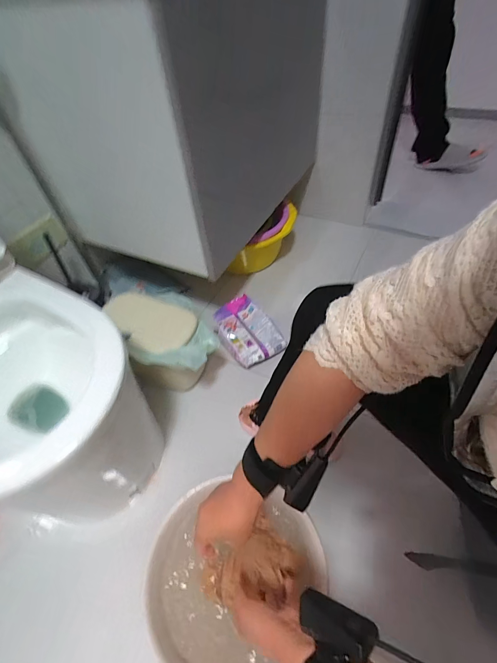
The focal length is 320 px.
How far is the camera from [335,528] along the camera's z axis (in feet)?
2.288

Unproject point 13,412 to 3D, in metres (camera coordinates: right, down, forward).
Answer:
(-0.457, 0.157, 0.630)

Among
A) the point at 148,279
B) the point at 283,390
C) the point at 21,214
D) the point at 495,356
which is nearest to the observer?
the point at 495,356

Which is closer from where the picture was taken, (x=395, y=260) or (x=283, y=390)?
(x=283, y=390)

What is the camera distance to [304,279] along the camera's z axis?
1.447m

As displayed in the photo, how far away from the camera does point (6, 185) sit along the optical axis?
791 mm

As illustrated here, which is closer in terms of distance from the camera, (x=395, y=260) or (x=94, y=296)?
(x=94, y=296)

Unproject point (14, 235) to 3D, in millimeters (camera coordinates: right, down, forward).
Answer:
(-630, -259, 874)

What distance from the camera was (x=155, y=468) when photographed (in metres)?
0.740

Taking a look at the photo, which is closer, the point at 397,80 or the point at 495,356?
the point at 495,356

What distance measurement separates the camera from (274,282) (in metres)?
1.410

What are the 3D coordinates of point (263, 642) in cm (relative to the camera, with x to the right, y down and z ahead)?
(1.6, 34.0, 35.4)

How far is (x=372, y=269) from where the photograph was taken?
57.23 inches

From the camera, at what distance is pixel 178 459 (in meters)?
0.859

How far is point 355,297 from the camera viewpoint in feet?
0.978

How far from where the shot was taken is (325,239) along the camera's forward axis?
1.369 metres

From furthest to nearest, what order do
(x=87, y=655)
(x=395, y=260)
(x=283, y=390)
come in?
(x=395, y=260) > (x=87, y=655) > (x=283, y=390)

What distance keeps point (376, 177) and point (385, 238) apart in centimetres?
49.2

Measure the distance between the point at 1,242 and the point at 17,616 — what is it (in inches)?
27.74

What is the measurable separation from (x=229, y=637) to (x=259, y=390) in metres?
0.528

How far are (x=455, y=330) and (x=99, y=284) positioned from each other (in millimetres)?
1030

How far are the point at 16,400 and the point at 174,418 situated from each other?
372 mm

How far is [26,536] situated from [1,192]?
0.790 metres
